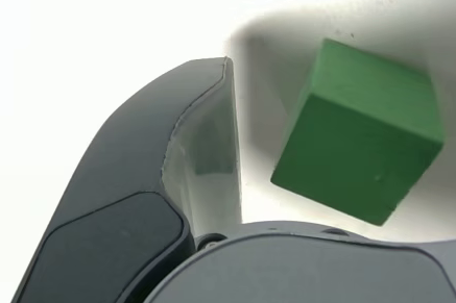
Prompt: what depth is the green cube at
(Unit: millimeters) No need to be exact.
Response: ~117 millimetres.

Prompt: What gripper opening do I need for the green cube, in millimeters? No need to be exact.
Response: ~40 millimetres.

